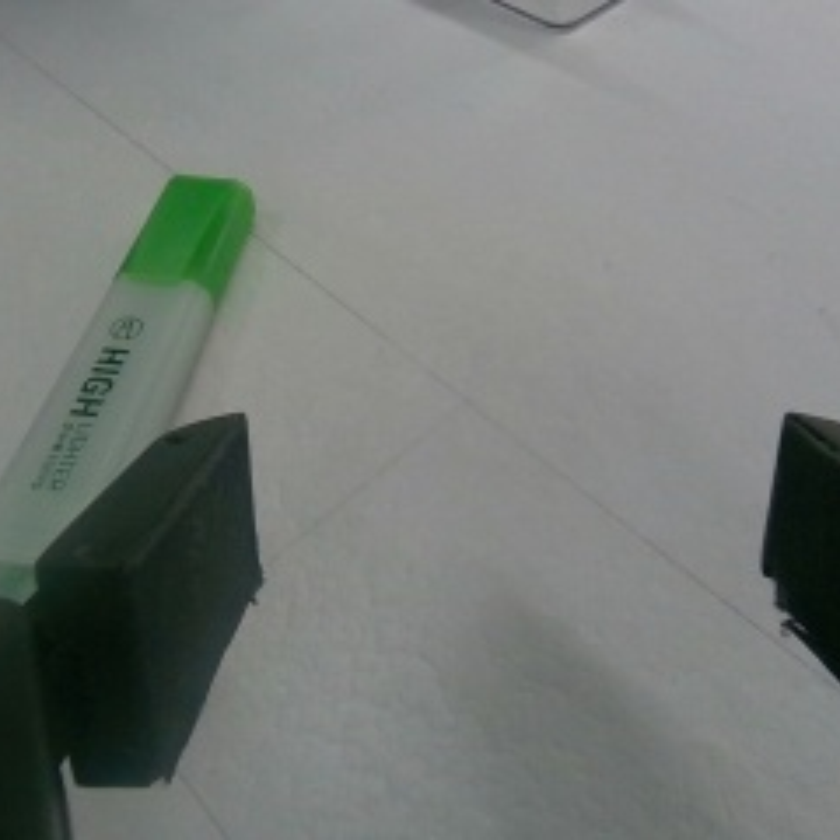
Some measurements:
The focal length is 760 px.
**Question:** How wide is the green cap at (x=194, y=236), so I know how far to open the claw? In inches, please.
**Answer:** Maybe 0.9 in.

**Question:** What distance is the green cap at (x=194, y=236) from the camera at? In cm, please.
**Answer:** Close to 18.6 cm.

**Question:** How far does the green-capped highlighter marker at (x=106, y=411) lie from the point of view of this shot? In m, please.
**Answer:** I'd say 0.154 m.

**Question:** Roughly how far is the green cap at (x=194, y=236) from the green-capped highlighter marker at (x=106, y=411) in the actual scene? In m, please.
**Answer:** About 0.055 m.

